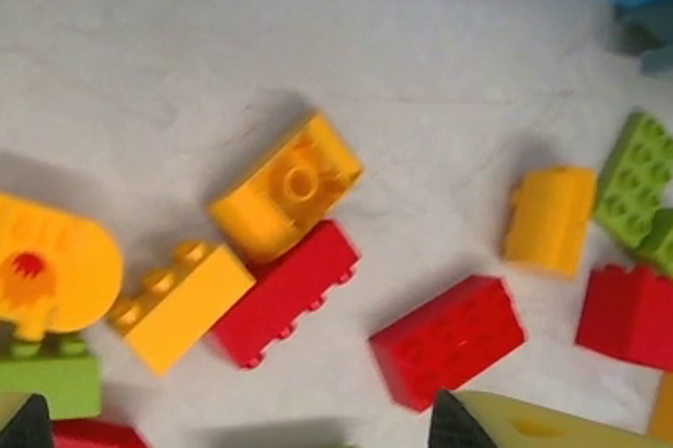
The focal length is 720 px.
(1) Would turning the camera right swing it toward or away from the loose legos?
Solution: toward
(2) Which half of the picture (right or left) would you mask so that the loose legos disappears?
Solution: right
